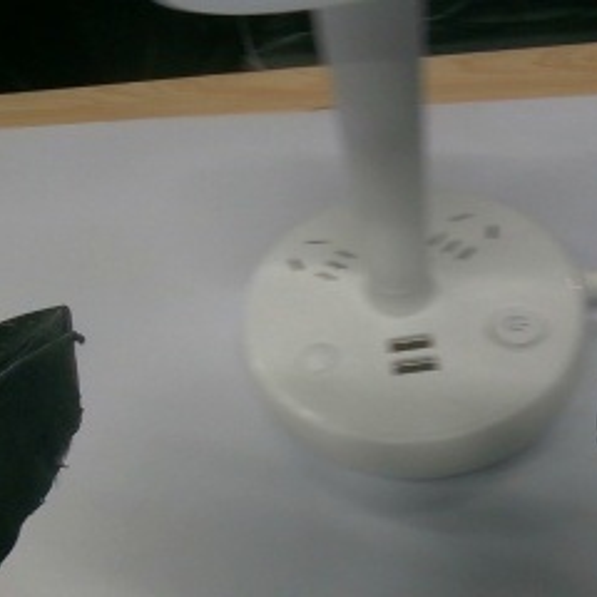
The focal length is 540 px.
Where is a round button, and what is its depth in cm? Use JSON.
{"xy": [518, 327], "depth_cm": 17.0}
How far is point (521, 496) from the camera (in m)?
0.165
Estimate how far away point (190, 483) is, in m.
0.192
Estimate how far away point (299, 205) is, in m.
0.282
